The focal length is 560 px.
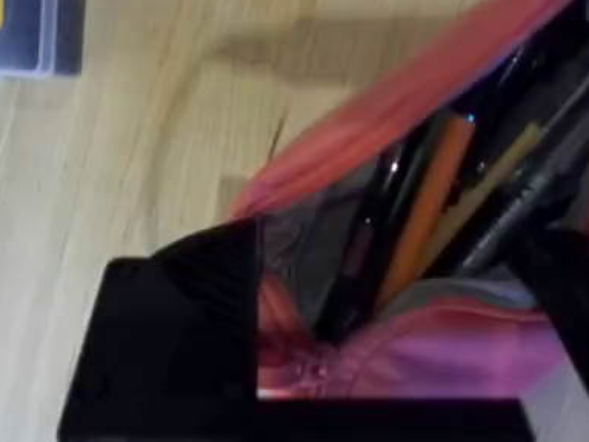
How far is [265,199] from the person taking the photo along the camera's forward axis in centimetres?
19.6

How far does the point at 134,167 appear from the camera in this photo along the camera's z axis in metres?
0.278

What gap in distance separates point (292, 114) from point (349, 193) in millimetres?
62

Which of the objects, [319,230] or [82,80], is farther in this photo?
[82,80]

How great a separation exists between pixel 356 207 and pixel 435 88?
0.174 feet

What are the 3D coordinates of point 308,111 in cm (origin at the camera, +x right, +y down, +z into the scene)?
(0.6, -5.1, 25.9)

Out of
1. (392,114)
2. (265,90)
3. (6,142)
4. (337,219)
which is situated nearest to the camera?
(392,114)

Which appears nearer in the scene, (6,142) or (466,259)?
(466,259)

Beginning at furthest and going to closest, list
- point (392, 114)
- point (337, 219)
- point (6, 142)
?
point (6, 142), point (337, 219), point (392, 114)

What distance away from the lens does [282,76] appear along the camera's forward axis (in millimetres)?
259

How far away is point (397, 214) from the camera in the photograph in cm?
21.2

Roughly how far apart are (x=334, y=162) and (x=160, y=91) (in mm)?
119

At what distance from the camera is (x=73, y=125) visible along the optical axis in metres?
0.282

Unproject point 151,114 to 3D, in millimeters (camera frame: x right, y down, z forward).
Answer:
(-71, -53, 273)

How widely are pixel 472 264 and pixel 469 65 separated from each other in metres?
0.071

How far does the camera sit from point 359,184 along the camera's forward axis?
0.710 ft

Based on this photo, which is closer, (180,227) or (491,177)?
(491,177)

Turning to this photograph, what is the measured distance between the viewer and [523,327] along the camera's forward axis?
19.7 centimetres

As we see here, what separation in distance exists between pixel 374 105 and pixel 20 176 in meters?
0.200

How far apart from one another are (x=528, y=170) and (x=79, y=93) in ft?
0.697

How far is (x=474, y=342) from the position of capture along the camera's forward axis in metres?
0.201

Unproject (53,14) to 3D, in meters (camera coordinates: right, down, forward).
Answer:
(-0.109, -0.093, 0.245)

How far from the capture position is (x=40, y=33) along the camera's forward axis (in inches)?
9.58
